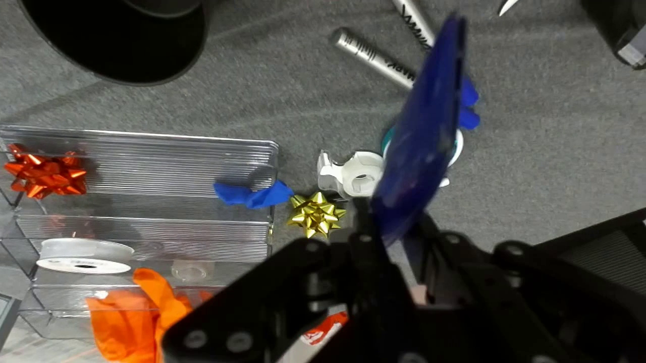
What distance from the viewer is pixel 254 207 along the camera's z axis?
382 millimetres

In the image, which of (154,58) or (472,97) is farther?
(472,97)

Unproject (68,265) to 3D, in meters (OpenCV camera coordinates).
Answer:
(-0.246, 0.079, 0.359)

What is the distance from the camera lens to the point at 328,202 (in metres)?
0.43

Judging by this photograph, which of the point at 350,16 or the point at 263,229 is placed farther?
the point at 263,229

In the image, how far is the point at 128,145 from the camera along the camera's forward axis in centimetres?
35.5

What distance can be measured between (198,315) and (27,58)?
0.32 metres

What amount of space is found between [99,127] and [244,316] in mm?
323

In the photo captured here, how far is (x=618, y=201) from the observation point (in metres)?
0.49

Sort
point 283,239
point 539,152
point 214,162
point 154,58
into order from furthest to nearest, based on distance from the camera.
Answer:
point 283,239, point 539,152, point 214,162, point 154,58

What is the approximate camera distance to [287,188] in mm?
392

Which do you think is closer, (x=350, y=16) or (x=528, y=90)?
(x=350, y=16)

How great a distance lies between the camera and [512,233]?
0.52 m

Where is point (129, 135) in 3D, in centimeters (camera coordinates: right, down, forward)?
(-18.2, -4.6, 34.9)

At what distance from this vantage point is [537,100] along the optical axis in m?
0.35

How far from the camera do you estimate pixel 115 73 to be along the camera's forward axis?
7.71 inches

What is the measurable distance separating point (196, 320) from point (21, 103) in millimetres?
341

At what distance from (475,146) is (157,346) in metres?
0.41

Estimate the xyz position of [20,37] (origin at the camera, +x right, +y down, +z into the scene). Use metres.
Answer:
(-0.228, -0.111, 0.280)

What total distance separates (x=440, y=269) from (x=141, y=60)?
0.632ft

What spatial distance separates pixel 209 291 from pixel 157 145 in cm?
17.3

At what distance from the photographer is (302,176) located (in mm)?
405

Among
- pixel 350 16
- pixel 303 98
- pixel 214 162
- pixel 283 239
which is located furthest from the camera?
pixel 283 239
